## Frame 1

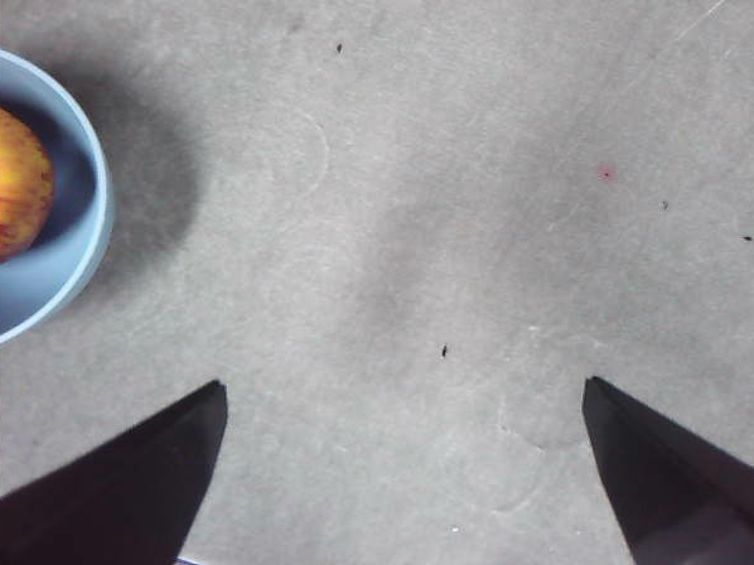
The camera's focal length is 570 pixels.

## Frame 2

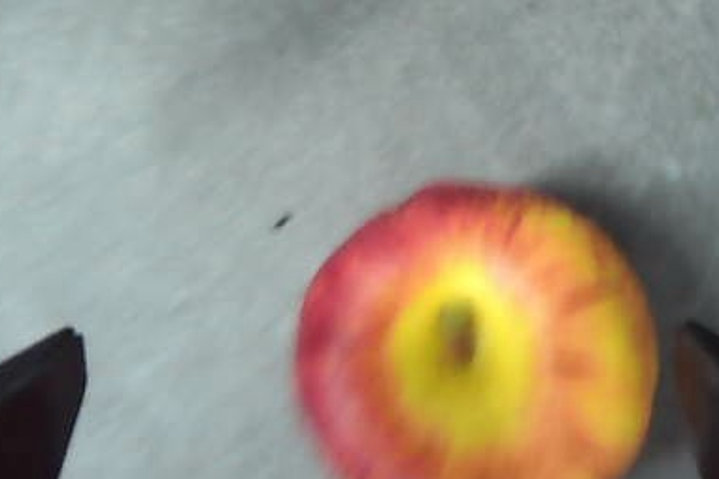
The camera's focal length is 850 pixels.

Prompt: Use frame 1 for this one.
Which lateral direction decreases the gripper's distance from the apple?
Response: Left.

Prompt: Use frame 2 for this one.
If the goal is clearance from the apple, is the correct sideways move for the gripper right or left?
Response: Left.

